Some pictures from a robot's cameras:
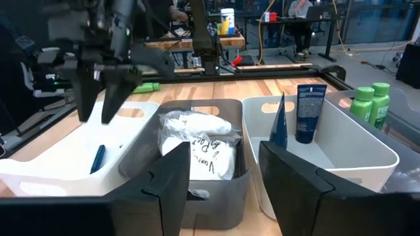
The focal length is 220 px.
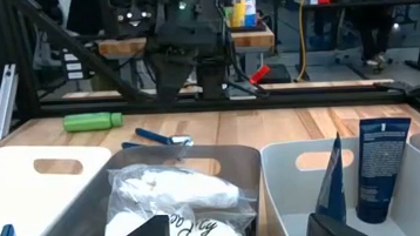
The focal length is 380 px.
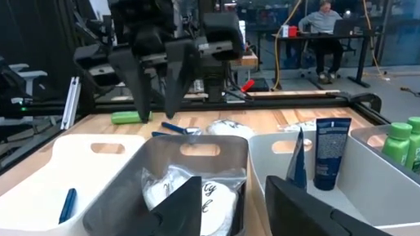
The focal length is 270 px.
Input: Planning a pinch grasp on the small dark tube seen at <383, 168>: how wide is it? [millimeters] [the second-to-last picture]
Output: Around 37 mm
